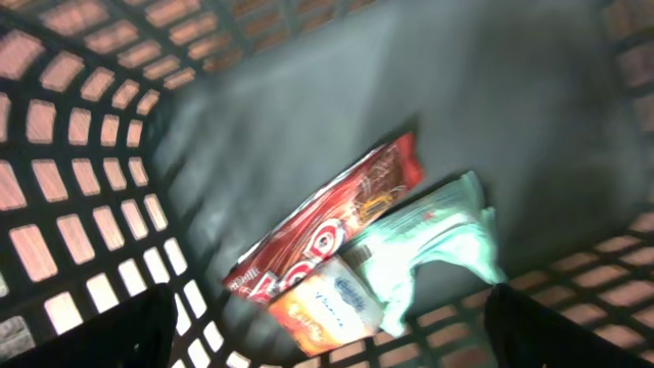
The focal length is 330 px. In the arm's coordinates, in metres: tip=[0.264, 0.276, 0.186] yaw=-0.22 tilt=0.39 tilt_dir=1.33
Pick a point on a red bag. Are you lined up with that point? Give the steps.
Red bag: pixel (341, 209)
Going straight down, the gripper lands at: (326, 222)
Gap right in the image ≈ 0.010 m
Gap up in the image ≈ 0.008 m
Image right, in the arm's axes = (cos(yaw), sin(yaw)) = (cos(-0.22), sin(-0.22)) = (0.976, -0.218)
Image up, in the arm's axes = (-sin(yaw), cos(yaw)) = (0.218, 0.976)
Move = gap right × image right + gap up × image up = 0.010 × (0.976, -0.218) + 0.008 × (0.218, 0.976) = (0.012, 0.006) m
Goal = tip + move = (0.264, 0.276) + (0.012, 0.006) = (0.276, 0.282) m
Distance to move = √(0.012² + 0.006²) = 0.013 m
Lined up (within 0.02 m)? 0.013 < 0.02, so yes
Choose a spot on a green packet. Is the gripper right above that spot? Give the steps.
Green packet: pixel (439, 230)
Going straight down, the gripper lands at: (326, 222)
Gap right in the image ≈ 0.076 m
Gap up in the image ≈ -0.004 m
Image right, in the arm's axes = (cos(yaw), sin(yaw)) = (cos(-0.22), sin(-0.22)) = (0.976, -0.218)
Image up, in the arm's axes = (-sin(yaw), cos(yaw)) = (0.218, 0.976)
Move = gap right × image right + gap up × image up = 0.076 × (0.976, -0.218) + (-0.004) × (0.218, 0.976) = (0.073, -0.020) m
Goal = tip + move = (0.264, 0.276) + (0.073, -0.020) = (0.337, 0.256) m
Distance to move = √(0.073² + (-0.020)²) = 0.076 m
Lined up (within 0.02 m)? 0.076 ≥ 0.02, so no
